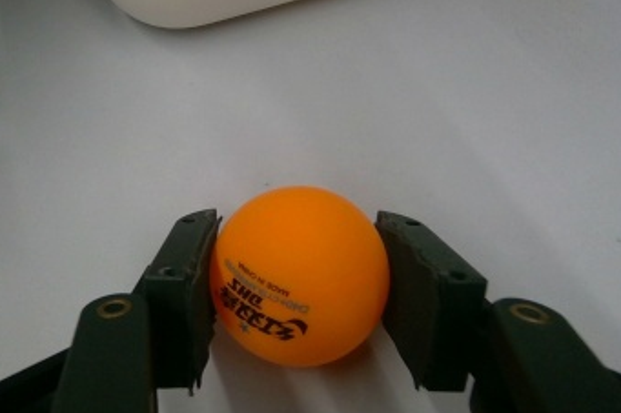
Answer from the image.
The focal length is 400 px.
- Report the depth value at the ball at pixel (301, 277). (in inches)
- That's 2.5 inches.
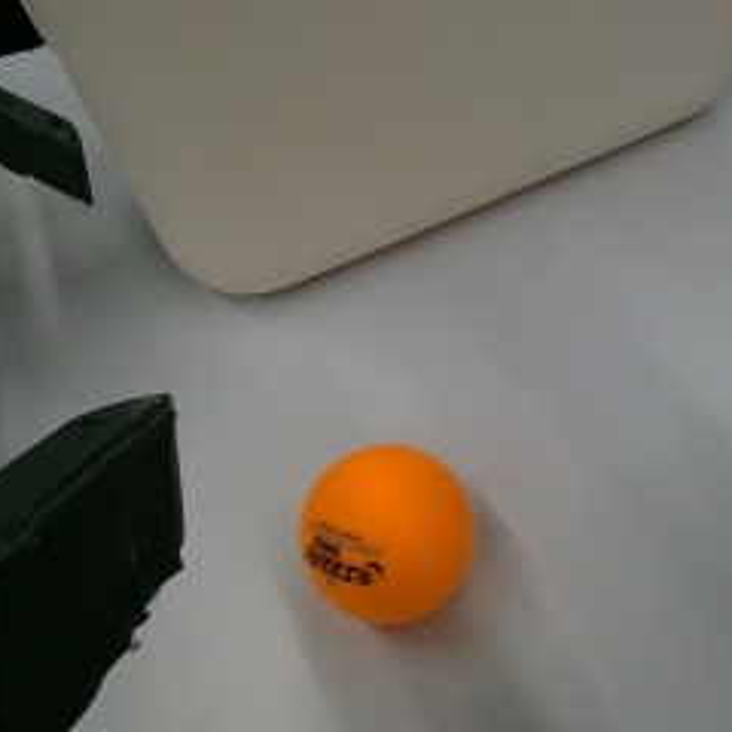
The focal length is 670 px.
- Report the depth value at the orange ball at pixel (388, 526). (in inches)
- That's 5.4 inches.
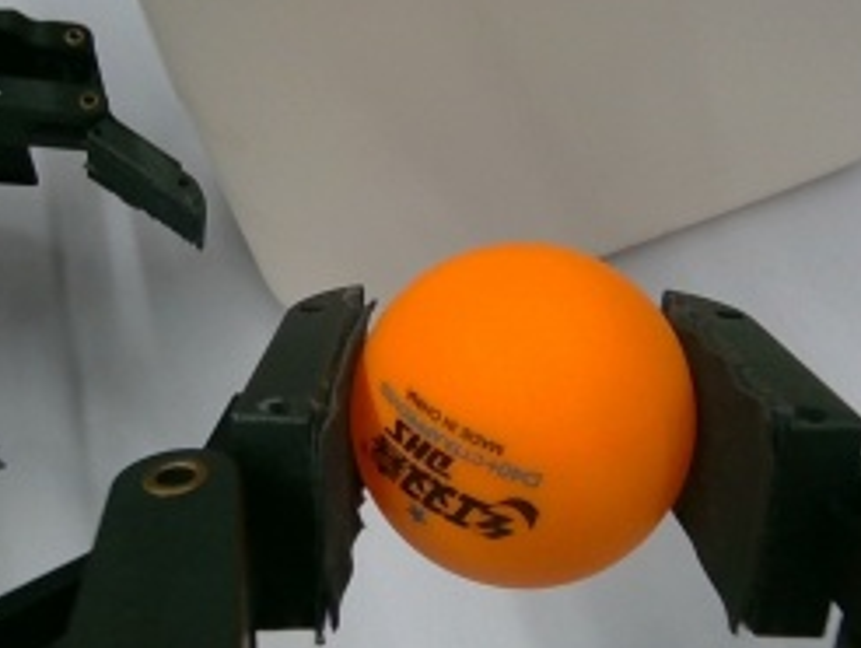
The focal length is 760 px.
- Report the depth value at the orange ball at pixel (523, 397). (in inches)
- That's 2.5 inches.
